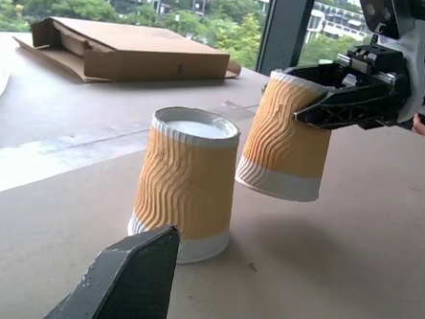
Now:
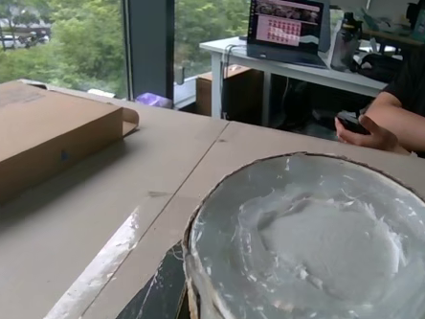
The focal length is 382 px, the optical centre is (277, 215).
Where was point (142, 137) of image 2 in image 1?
[237, 82]
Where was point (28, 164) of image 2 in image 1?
[156, 61]
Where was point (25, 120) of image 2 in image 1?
[164, 43]
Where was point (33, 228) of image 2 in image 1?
[146, 93]
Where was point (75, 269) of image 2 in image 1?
hidden
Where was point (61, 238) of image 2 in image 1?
[160, 101]
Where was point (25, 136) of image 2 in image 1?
[160, 47]
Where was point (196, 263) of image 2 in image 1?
moved
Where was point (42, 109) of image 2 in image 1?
[177, 42]
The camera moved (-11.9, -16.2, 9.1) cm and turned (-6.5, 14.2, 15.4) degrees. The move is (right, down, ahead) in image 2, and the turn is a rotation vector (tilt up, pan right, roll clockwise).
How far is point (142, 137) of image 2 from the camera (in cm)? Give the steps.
In image 1: (237, 82)
Lens distortion: small
With the camera's turn undone = (237, 82) rotated by (6.5, -14.2, -15.4) degrees = (88, 51)
Shift in y = 51 - 137 = -86 px
Pixels from centre = 51 - 215 = -164 px
Depth = (focal length · move down - pixels from centre · move ahead) / shift = (382 · (-16.2) - (-164) · 9.1) / (-86) = (-6188.4 - (-1492.4)) / (-86) = -4696 / (-86) = 54.6 cm
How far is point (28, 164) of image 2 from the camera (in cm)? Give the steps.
In image 1: (156, 61)
Lens distortion: too large to triangulate
Depth ≈ 37.7 cm
